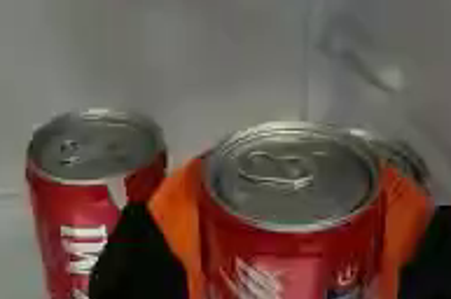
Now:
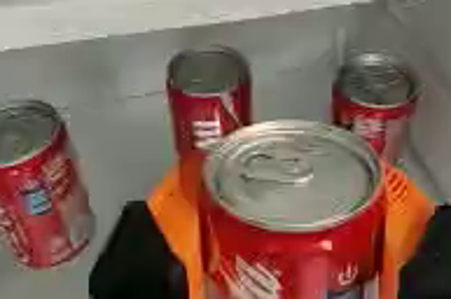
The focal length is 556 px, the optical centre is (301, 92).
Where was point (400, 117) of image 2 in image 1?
hidden
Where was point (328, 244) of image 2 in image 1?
moved
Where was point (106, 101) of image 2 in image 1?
out of view
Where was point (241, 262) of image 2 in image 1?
moved
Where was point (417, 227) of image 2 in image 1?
on the gripper
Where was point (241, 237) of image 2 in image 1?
moved
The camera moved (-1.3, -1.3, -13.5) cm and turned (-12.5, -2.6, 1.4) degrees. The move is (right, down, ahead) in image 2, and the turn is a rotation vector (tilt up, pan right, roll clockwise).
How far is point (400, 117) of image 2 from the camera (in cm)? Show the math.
Same point in image 1: hidden, so can't triangulate
Depth: about 36.2 cm
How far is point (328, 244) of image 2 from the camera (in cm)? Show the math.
Same point in image 1: it moved, so can't triangulate
Depth: about 14.5 cm
